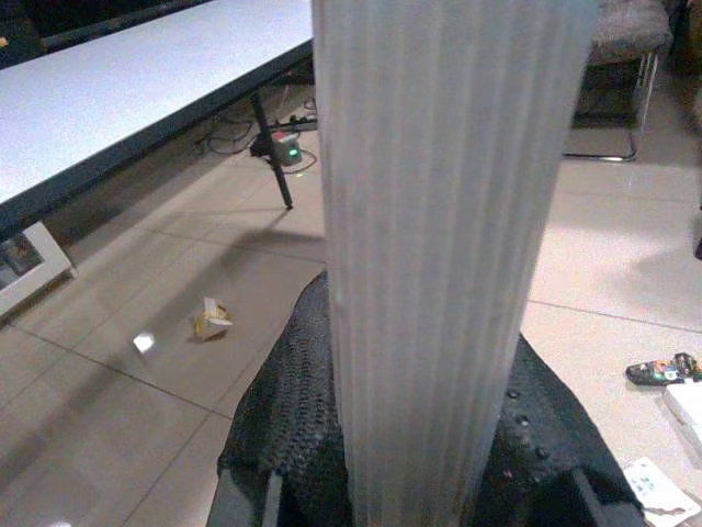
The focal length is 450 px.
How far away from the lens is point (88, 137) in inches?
17.10

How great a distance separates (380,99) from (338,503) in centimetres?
5.1

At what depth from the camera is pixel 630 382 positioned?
848 mm

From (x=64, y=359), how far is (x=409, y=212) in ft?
4.547

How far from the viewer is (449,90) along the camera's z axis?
44mm

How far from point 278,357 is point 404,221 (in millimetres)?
31

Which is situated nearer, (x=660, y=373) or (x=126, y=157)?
(x=126, y=157)

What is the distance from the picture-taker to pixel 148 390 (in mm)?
1031

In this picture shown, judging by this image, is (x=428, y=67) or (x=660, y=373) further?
(x=660, y=373)

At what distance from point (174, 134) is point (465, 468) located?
54.1cm

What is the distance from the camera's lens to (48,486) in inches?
34.82

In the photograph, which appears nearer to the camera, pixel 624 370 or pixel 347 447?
pixel 347 447

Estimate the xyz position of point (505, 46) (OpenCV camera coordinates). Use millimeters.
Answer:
(14, -21, 42)

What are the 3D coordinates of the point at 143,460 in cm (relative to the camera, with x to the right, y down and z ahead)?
(-43.1, 40.7, 89.6)

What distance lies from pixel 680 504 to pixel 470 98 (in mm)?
876

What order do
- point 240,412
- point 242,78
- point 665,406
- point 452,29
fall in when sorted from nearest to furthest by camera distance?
point 452,29 → point 240,412 → point 242,78 → point 665,406

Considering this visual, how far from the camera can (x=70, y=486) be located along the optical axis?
2.879 feet

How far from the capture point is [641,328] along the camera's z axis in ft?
3.078

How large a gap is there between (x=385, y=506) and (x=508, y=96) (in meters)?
0.054

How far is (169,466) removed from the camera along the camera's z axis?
87.7 cm

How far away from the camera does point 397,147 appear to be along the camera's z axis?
4.7 centimetres

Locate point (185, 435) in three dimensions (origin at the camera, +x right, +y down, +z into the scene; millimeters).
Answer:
(-353, 365, 922)

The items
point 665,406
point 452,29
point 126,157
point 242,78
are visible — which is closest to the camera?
point 452,29
